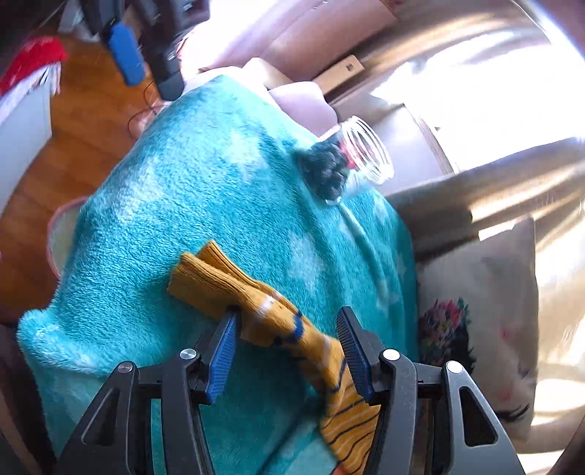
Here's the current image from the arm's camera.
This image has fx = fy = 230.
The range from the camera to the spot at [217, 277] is 4.4 inches.
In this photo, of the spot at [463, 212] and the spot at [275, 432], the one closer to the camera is the spot at [275, 432].
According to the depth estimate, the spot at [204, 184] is 6.1 inches from the camera.
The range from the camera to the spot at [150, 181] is 5.0 inches.
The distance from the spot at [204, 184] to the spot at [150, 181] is 1.7 inches.
